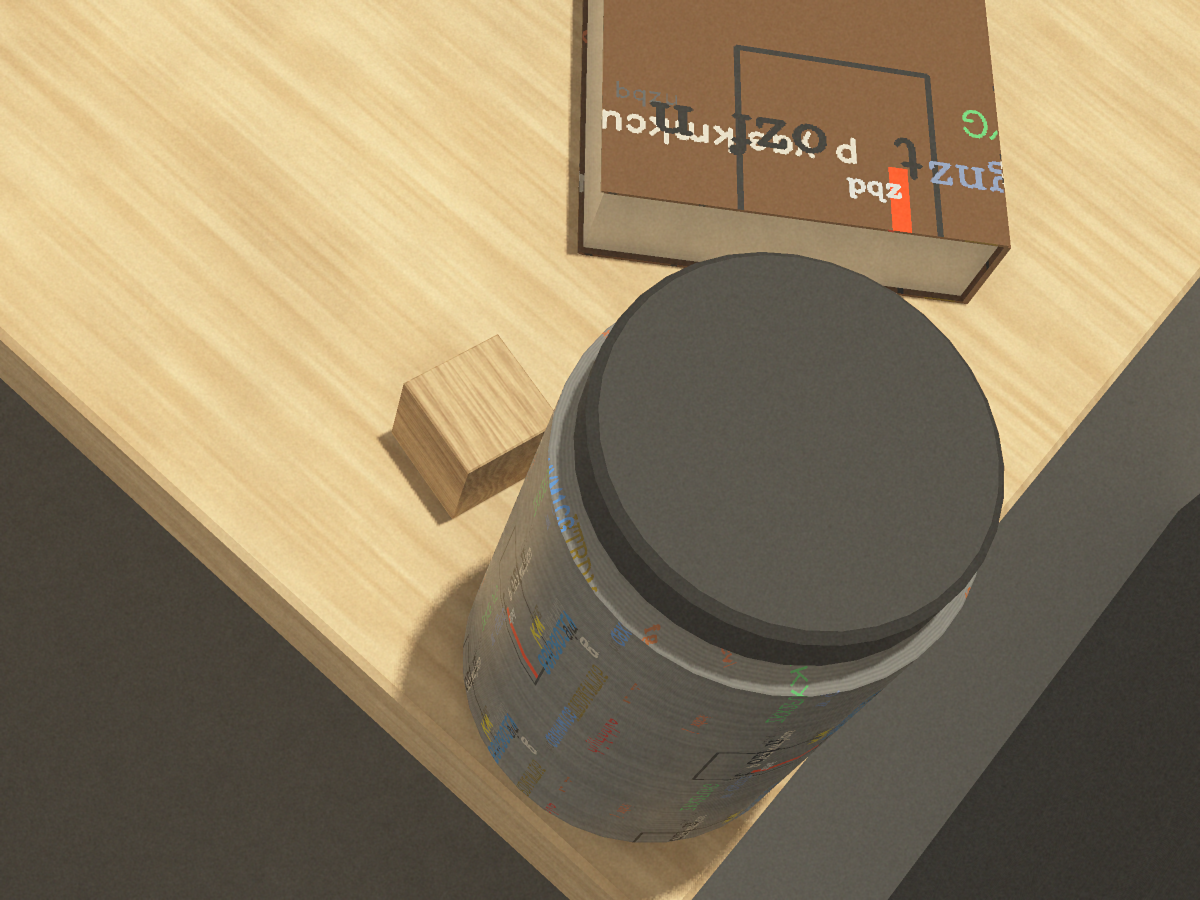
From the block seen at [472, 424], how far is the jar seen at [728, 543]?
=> about 13.8 centimeters
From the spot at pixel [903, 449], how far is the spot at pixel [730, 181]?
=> about 17.2 centimeters
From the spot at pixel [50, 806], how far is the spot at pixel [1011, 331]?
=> about 95.1 centimeters
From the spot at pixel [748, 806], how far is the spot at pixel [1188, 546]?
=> about 106.1 centimeters
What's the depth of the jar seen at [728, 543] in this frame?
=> about 32.4 centimeters
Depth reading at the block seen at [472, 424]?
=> about 44.8 centimeters
